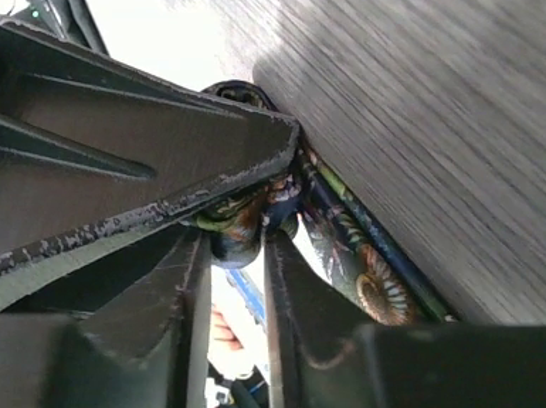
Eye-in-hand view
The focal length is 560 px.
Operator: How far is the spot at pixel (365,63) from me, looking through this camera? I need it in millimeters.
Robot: 92 millimeters.
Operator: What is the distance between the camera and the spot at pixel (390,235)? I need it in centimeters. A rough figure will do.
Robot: Roughly 13 centimeters.
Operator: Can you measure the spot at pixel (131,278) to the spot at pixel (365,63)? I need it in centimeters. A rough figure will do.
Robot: About 9 centimeters.
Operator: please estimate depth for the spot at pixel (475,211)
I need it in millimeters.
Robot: Maybe 90 millimeters.
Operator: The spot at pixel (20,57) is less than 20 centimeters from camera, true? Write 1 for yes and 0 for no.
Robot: 1
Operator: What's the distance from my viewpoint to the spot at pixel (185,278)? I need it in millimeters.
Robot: Maybe 102 millimeters.
